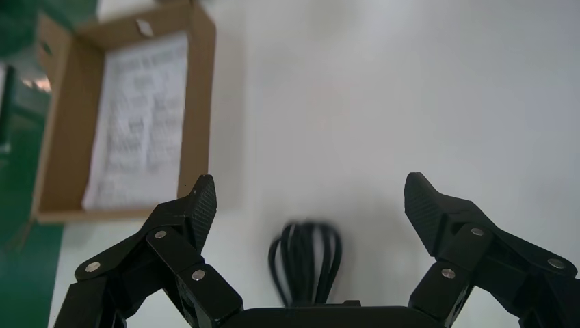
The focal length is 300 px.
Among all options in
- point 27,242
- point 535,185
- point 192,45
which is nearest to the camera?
point 535,185

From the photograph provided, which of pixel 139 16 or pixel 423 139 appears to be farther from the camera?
pixel 139 16

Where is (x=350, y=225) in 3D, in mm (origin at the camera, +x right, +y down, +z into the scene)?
(55, 53, 274)

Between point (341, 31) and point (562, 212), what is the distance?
260 mm

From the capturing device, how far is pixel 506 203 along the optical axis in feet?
0.802

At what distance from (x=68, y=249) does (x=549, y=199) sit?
0.497m

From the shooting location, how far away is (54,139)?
34.6cm

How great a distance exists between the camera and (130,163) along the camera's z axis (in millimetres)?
361

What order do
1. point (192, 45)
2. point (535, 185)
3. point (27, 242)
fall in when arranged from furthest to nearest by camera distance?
point (27, 242), point (192, 45), point (535, 185)

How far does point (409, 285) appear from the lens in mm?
250

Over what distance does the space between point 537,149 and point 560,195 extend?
1.58 inches

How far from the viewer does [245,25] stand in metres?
0.358

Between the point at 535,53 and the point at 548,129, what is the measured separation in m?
0.073

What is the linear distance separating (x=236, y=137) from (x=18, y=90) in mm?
2158

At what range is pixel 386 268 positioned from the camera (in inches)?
10.20

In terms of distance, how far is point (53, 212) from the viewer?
330mm

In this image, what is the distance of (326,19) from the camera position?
0.331 m

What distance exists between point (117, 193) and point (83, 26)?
0.738 ft

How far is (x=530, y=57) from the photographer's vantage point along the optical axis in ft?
0.874

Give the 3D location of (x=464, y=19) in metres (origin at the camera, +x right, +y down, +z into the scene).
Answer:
(0.171, -0.146, 0.290)

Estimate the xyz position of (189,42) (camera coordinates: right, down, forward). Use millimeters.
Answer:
(-108, -135, 317)

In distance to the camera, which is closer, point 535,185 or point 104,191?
point 535,185
